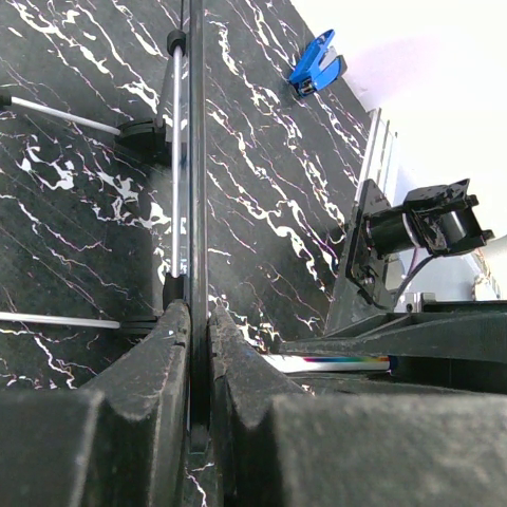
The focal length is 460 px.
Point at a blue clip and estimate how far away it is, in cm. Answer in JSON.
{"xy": [316, 66], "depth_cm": 61.3}
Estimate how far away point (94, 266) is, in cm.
32.9
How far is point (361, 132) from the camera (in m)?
0.730
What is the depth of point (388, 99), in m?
0.782
